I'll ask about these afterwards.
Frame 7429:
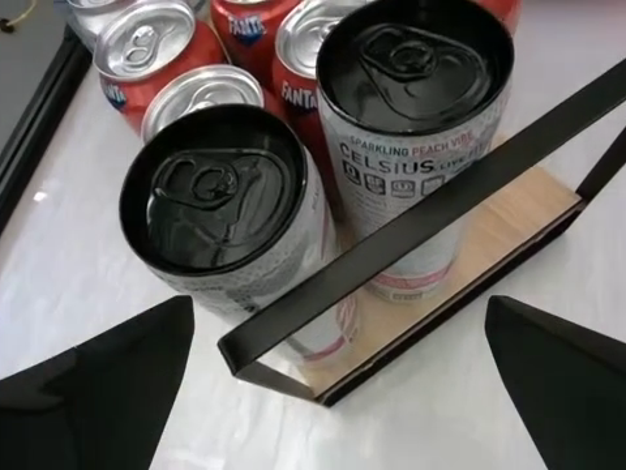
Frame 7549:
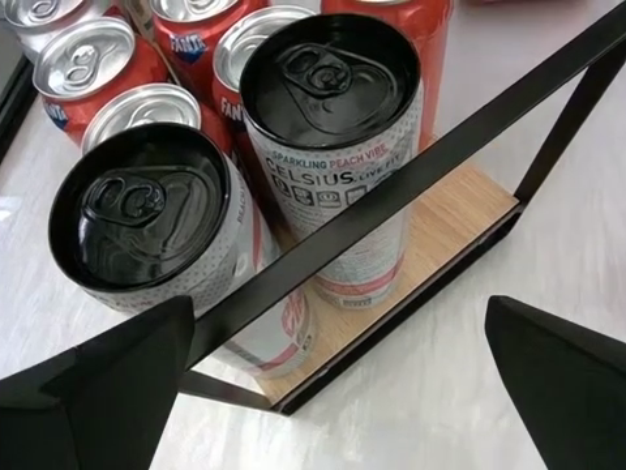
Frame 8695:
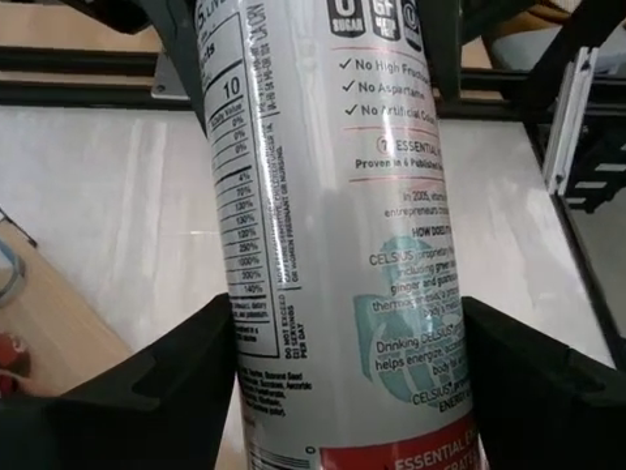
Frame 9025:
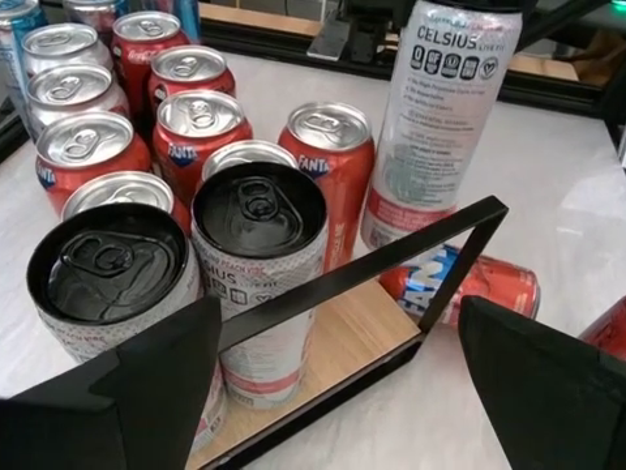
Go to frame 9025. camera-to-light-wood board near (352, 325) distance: 31.1cm
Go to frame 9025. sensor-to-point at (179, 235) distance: 15.4cm
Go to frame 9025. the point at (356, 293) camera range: 33.1cm
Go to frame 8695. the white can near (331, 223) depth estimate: 7.6cm
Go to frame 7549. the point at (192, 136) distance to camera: 12.3cm
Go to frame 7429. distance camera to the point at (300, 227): 11.1cm
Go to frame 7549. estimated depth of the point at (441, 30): 20.6cm
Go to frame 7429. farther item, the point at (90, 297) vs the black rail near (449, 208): The point at (90, 297)
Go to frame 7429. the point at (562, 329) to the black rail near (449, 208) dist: 4.8cm
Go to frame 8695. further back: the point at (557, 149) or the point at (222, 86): The point at (557, 149)
